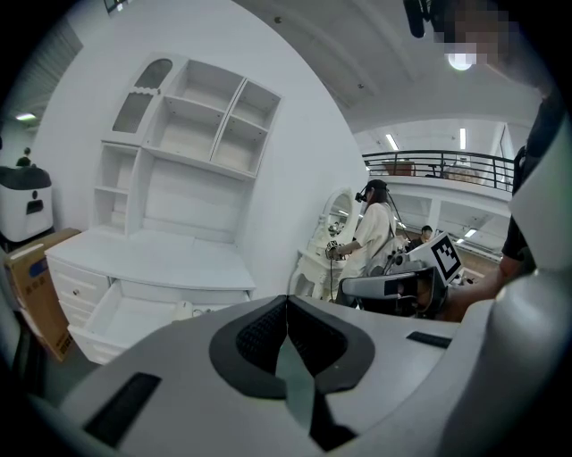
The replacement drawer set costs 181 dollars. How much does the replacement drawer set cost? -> 181 dollars
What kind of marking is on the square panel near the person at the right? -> It has a black-and-white, blocky fiducial-style pattern.
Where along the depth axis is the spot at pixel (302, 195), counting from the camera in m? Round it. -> approx. 1.3m
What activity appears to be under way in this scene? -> People seem to be operating handheld or robotic grippers around white furniture.
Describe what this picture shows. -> A fisheye view past a gripper's dark jaws shows a white desk with shelves and an open drawer, with people and a vanity in a large bright room.
